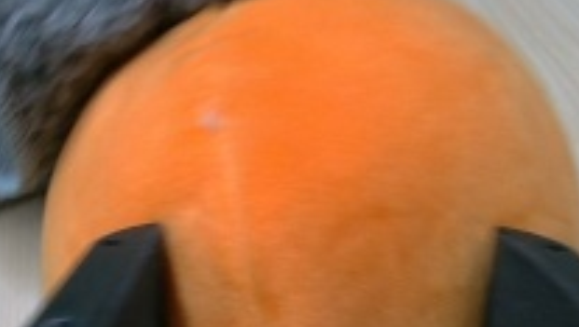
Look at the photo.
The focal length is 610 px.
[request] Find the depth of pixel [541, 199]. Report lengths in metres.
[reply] It's roughly 0.099 m from the lens.
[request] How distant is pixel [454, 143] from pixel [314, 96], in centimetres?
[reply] I get 2.2 cm.
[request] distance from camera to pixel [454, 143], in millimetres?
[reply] Approximately 93 mm.
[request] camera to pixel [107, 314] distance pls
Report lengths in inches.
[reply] About 2.6 in from the camera.
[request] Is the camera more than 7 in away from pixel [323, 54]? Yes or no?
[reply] no
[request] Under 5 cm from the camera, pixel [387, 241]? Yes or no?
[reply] no
